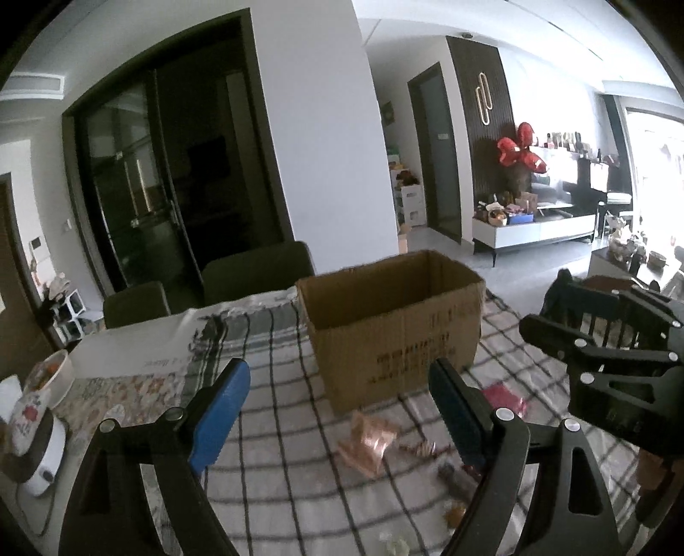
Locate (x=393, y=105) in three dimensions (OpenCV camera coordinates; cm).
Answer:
(83.2, -280.3, 319.9)

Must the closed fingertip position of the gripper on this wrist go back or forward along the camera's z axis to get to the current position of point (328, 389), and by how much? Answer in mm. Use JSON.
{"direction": "forward", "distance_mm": 177}

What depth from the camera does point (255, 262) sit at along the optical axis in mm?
772

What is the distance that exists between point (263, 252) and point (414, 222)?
314.9 centimetres

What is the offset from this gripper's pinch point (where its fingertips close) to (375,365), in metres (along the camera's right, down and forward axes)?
(0.044, 0.055, 0.174)

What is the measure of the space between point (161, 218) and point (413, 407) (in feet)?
5.636

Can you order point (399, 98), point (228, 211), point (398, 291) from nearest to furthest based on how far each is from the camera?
point (398, 291) < point (228, 211) < point (399, 98)

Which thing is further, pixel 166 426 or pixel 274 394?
pixel 274 394

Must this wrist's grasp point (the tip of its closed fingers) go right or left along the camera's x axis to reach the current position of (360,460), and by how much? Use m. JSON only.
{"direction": "right", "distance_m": 0.024}

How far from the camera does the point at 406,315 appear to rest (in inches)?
11.08

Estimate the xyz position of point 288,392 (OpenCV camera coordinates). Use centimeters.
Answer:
(-8.0, 16.2, 39.1)

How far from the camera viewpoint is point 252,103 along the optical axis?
1.103m

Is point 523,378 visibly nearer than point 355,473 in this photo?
No

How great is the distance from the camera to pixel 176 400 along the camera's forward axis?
0.394m

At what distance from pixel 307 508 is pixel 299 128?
1.451 m

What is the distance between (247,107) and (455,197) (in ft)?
7.812

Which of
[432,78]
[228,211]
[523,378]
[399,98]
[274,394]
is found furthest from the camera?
[399,98]

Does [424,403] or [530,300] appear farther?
[530,300]

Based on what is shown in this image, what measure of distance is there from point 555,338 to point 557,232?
299.4 centimetres

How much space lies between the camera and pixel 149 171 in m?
1.202

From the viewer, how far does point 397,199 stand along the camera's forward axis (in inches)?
139.19

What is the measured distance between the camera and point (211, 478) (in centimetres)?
25.5

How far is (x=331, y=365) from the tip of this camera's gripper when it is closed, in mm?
163

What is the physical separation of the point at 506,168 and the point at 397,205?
1.755m

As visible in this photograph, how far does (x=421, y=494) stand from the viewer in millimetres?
213

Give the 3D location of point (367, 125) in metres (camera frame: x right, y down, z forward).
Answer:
(0.155, -0.888, 1.209)

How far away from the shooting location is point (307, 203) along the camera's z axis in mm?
1354
